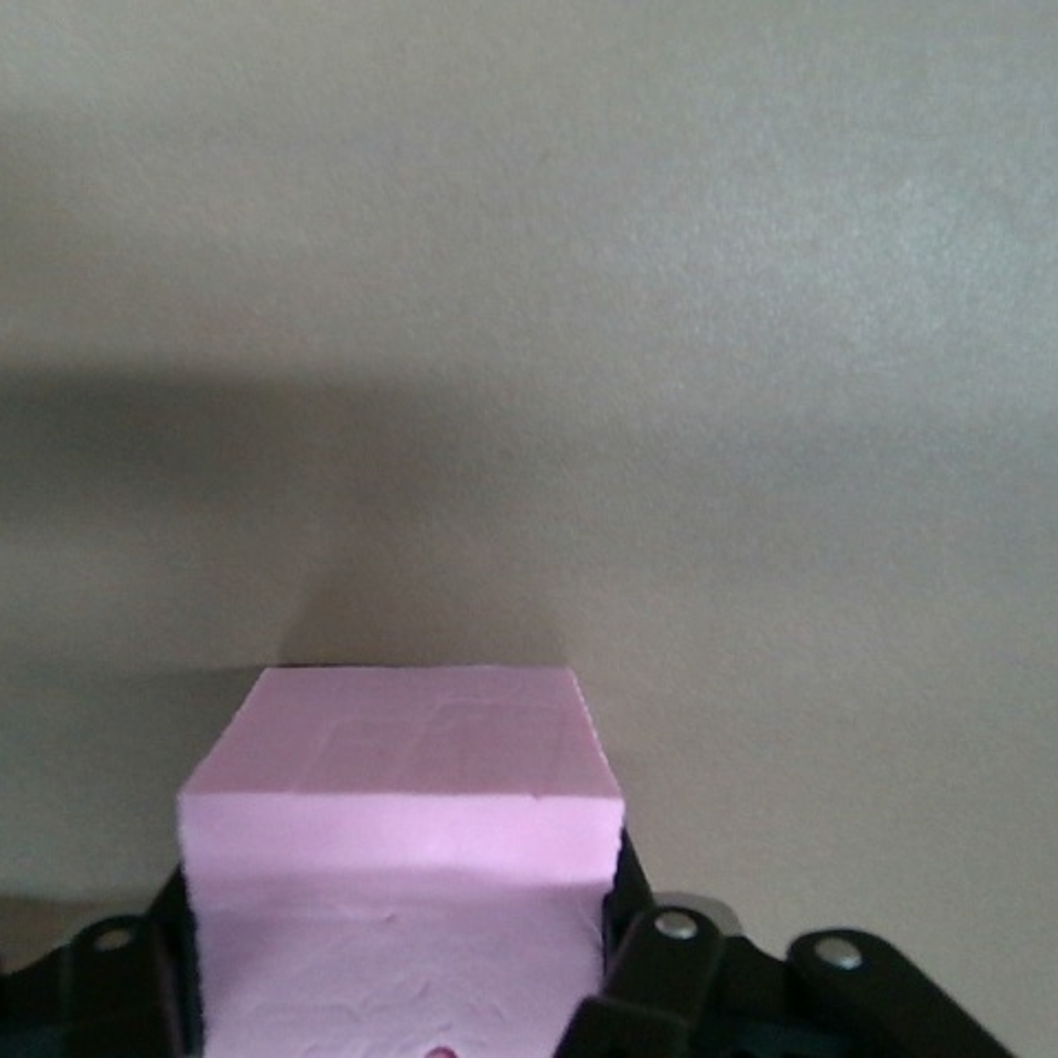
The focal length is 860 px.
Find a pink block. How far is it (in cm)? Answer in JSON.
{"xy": [402, 832], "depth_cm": 11.8}
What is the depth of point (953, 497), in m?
0.17
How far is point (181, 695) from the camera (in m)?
0.18
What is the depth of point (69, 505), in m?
0.17
